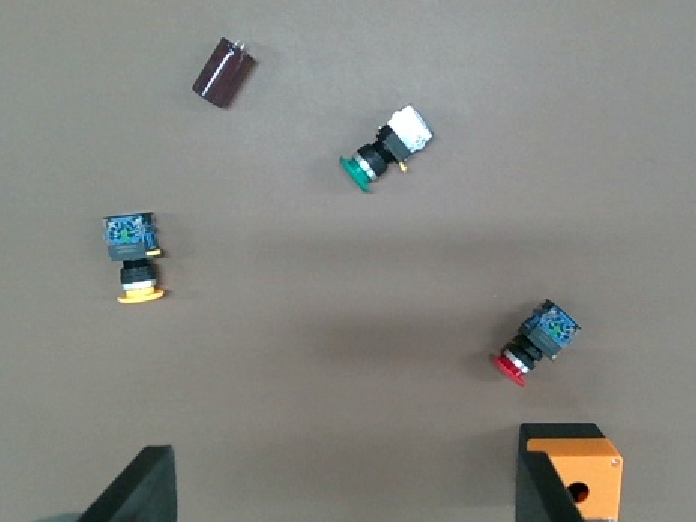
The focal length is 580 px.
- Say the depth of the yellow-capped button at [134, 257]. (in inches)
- Close to 20.4 inches.
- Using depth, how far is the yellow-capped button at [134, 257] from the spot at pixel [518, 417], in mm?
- Just about 386 millimetres.
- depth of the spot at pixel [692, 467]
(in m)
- I'd estimate 0.555 metres.
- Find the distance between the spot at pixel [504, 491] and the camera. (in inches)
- Looks like 22.6 inches.
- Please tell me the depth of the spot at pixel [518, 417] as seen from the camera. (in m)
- Maybe 0.556 metres.
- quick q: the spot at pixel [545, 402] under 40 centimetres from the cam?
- no
